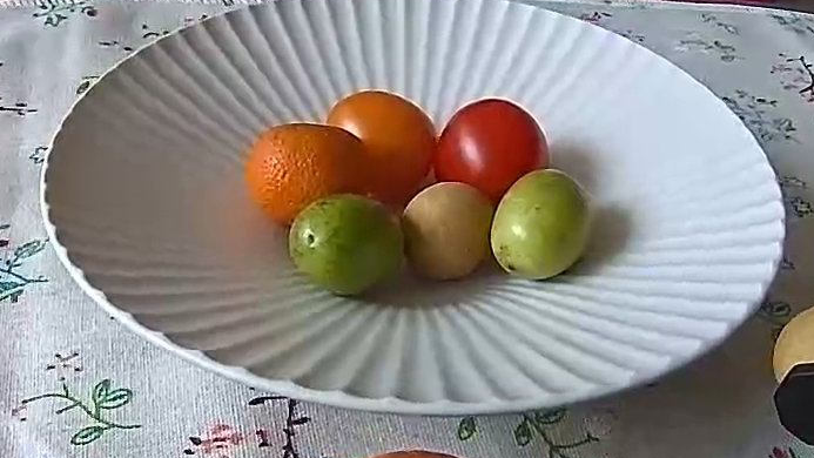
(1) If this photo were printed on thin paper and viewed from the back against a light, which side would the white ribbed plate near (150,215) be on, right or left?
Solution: right
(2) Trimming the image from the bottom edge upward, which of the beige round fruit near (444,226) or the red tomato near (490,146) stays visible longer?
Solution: the red tomato
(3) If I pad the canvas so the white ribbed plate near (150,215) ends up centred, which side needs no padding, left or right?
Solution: right
